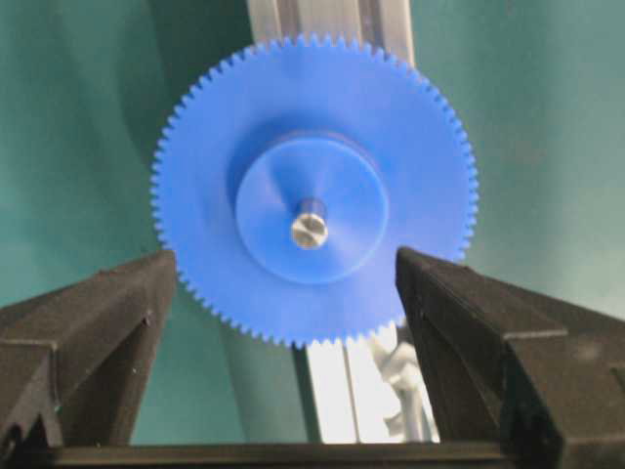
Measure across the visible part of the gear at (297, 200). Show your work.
Actual span ~ 12.5 cm
Endpoints: (198, 300), (422, 76)
Apparent span = sqrt((422 - 198)**2 + (300 - 76)**2) = 317 px
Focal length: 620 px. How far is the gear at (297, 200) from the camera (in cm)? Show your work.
Depth = focal length * actual span / apparent span = 620 * 12.5 / 317 = 24.4 cm
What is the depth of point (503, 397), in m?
0.095
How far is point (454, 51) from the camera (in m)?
0.267
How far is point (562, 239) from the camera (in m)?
0.293
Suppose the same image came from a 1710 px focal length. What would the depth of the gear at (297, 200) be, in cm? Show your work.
Depth = focal length * actual span / apparent span = 1710 * 12.5 / 317 = 67.4 cm
